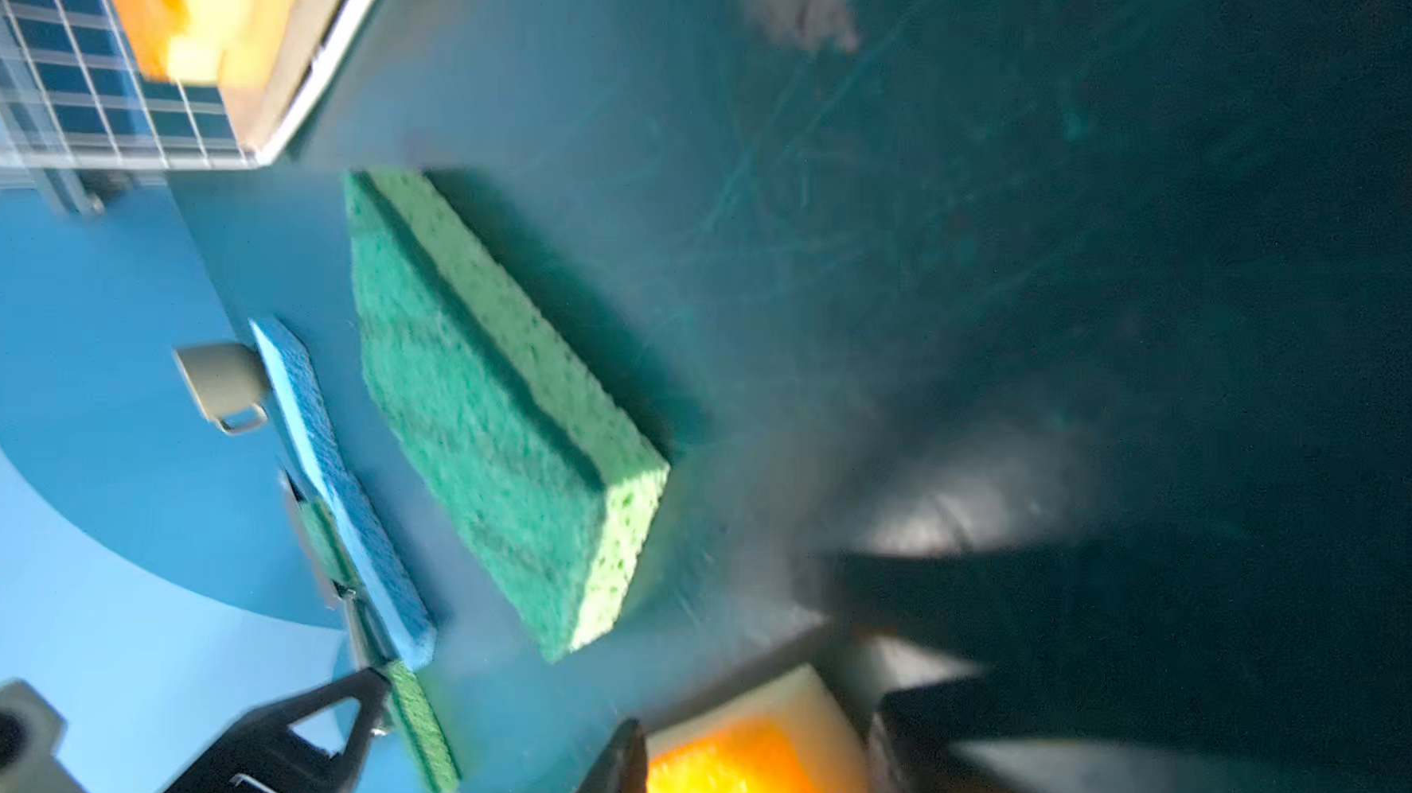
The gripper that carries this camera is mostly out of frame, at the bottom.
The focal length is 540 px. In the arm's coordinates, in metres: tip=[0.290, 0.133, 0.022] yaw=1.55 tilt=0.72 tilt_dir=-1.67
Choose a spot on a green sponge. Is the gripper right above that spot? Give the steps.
Green sponge: pixel (540, 468)
Spot straight below the gripper: (749, 752)
Gap right in the image ≈ -0.053 m
Gap up in the image ≈ 0.037 m
Image right, in the arm's axes = (cos(yaw), sin(yaw)) = (cos(1.55), sin(1.55)) = (0.021, 1.000)
Image up, in the arm's axes = (-sin(yaw), cos(yaw)) = (-1.000, 0.021)
Move = gap right × image right + gap up × image up = -0.053 × (0.021, 1.000) + 0.037 × (-1.000, 0.021) = (-0.038, -0.052) m
New position = tip + move = (0.290, 0.133) + (-0.038, -0.052) = (0.252, 0.081) m
Distance to move = √((-0.038)² + (-0.052)²) = 0.064 m
Lined up (within 0.02 m)? 0.064 ≥ 0.02, so no
